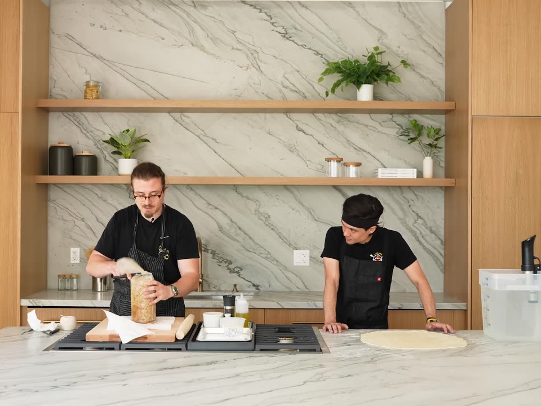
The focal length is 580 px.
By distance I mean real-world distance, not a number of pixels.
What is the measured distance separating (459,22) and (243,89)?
4.86ft

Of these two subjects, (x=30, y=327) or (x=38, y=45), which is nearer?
(x=30, y=327)

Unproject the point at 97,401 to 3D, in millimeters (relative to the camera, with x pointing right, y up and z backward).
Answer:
(-464, -533, -1555)

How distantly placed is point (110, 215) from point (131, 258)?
59.3 inches

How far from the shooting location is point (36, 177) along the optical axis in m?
3.74

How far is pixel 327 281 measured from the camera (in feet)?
9.31

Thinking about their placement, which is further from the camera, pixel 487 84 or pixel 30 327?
pixel 487 84

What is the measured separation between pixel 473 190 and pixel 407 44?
118 cm

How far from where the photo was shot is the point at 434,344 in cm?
218

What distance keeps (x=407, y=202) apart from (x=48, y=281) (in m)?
2.55

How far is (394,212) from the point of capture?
13.4ft

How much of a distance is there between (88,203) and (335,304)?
6.78ft

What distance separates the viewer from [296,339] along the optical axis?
221 centimetres

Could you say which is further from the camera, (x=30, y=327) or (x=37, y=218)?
(x=37, y=218)

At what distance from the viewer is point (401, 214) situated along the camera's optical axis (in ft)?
13.4

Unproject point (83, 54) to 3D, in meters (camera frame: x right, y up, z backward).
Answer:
(-1.30, 1.03, -4.03)

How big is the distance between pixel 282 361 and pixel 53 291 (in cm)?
242

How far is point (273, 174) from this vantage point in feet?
13.3

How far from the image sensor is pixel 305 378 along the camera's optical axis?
1781 mm

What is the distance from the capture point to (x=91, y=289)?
3.97m

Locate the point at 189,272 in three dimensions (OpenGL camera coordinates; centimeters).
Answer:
(-37, -31, -264)
